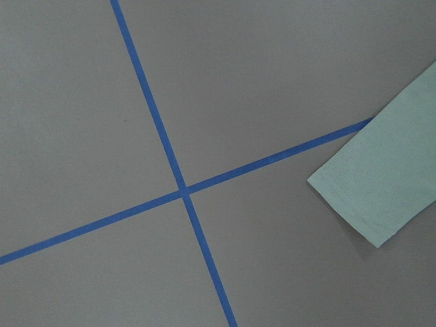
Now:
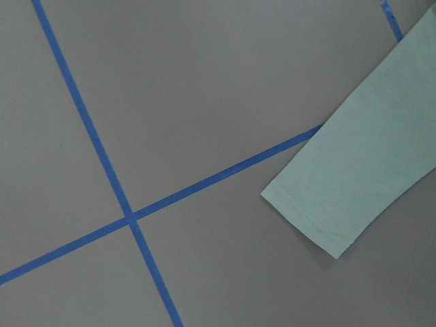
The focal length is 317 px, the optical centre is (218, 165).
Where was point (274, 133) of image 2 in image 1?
[324, 123]
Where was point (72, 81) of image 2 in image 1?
[140, 62]
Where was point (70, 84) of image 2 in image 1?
[138, 65]
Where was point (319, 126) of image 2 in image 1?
[369, 119]
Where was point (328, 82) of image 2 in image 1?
[381, 77]
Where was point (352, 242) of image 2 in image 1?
[393, 233]
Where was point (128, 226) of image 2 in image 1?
[181, 199]
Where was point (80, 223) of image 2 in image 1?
[138, 192]
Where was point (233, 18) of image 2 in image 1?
[293, 11]
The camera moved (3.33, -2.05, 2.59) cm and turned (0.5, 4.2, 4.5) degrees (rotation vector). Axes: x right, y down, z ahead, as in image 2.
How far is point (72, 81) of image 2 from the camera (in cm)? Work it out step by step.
Same point in image 1: (140, 62)
Lens distortion: small
Without the rotation = (140, 62) rotated by (-0.5, -4.2, -4.5) degrees = (107, 70)
Disparity in x = 107 - 72 = 35 px
Pixels from centre = 107 - 218 = -111 px
Depth = (focal length * move right - pixels from centre * move ahead) / disparity = (317 * 3.33 - (-111) * 2.59) / 35 = (1055.61 - (-287.49)) / 35 = 1343.1 / 35 = 38.4 cm
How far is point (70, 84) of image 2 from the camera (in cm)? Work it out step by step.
Same point in image 1: (138, 65)
Lens distortion: small
Without the rotation = (138, 65) rotated by (-0.5, -4.2, -4.5) degrees = (105, 73)
Disparity in x = 105 - 70 = 35 px
Pixels from centre = 105 - 218 = -113 px
Depth = (focal length * move right - pixels from centre * move ahead) / disparity = (317 * 3.33 - (-113) * 2.59) / 35 = (1055.61 - (-292.67)) / 35 = 1348.28 / 35 = 38.5 cm
